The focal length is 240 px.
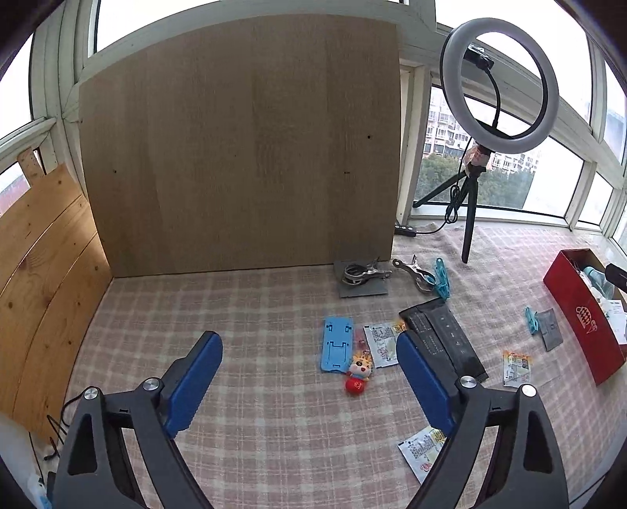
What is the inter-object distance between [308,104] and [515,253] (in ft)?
1.824

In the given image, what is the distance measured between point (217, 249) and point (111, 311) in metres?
0.239

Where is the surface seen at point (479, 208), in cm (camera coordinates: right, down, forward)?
(46.8, -15.7, 53.2)

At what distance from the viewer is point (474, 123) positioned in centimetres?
26.8

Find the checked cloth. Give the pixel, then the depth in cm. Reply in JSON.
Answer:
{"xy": [251, 450], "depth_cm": 19.3}

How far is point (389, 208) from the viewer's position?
1.176ft

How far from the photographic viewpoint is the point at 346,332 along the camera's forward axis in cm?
29.9

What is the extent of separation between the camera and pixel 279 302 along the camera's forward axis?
345 mm

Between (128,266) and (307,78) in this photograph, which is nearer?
(307,78)

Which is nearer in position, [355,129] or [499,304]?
[355,129]

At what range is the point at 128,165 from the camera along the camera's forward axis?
282mm

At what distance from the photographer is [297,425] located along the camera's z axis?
0.218 metres

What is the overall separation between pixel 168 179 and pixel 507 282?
633 millimetres

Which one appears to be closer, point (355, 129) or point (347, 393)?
point (347, 393)

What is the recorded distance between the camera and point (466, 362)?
0.806 feet

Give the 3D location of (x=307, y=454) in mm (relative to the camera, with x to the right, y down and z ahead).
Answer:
(-3, 194, 192)

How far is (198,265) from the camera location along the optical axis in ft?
1.259

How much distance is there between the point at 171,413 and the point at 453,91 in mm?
442
